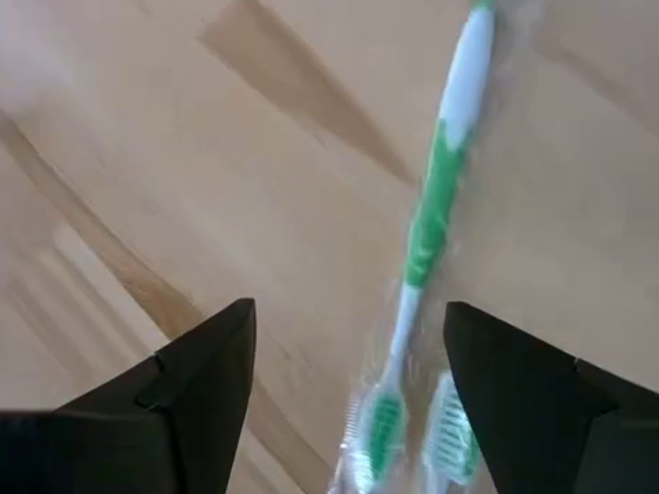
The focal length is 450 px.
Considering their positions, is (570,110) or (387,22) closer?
(570,110)

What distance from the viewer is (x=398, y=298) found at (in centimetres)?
16.1

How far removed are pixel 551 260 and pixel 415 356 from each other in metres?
0.058

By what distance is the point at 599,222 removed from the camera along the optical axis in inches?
6.22

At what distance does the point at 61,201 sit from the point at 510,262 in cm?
18.5

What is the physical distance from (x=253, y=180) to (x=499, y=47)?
4.43 inches

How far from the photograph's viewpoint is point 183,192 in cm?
18.3

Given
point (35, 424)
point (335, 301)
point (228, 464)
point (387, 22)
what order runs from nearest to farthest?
point (35, 424), point (228, 464), point (335, 301), point (387, 22)

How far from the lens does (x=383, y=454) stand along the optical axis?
5.77 inches

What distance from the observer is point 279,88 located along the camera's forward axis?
18.9 cm

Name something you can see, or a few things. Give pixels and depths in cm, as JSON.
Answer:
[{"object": "toothbrush", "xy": [437, 206], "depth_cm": 16.6}]

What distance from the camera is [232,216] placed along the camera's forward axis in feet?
0.581

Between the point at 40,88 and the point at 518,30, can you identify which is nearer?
the point at 518,30

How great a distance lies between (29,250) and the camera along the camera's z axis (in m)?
0.186

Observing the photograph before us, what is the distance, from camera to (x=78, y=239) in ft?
0.603

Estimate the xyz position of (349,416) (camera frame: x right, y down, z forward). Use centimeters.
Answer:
(0.7, 5.9, 15.3)

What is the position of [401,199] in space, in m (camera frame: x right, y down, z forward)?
(0.027, -0.018, 0.170)
